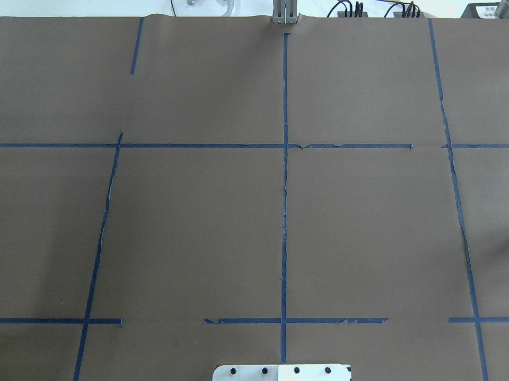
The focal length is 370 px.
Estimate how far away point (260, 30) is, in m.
1.021
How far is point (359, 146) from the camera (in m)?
0.899
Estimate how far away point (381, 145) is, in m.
0.900
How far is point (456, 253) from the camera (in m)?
0.809
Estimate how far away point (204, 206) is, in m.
0.843
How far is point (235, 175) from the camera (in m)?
0.869
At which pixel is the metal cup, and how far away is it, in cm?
(507, 9), 107.4 cm
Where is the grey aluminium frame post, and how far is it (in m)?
(284, 11), 0.994 m
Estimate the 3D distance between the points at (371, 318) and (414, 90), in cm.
57.7
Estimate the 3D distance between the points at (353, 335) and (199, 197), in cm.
44.8
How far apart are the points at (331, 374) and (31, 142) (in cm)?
86.6
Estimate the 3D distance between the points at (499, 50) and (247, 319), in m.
0.948
